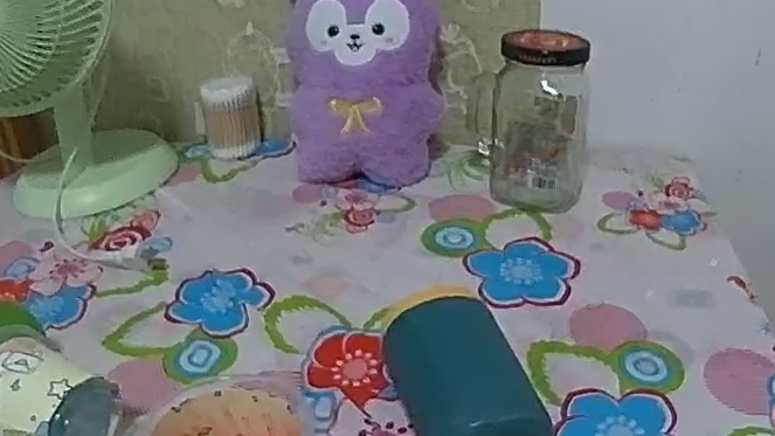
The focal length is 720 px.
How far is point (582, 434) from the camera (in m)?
0.39
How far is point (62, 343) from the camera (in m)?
0.46
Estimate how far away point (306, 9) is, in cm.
60.6
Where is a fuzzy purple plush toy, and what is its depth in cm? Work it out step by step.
Pixel: (360, 27)
Opposite edges: (292, 67), (431, 60)
Apparent size = √((431 - 292)² + (67 - 60)²) = 139 px
Real size ≈ 12.4 cm
Distance from the camera = focal length · real size / apparent size = 720 · 12.4 / 139 = 64.2 cm
